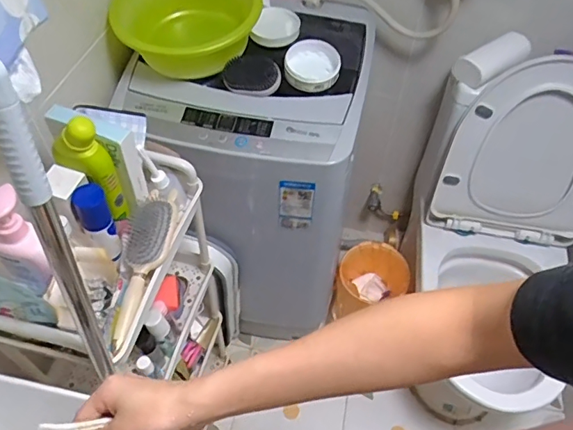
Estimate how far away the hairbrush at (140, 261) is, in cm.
68.5
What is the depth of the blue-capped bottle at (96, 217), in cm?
65.7
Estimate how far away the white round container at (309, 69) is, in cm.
90.0
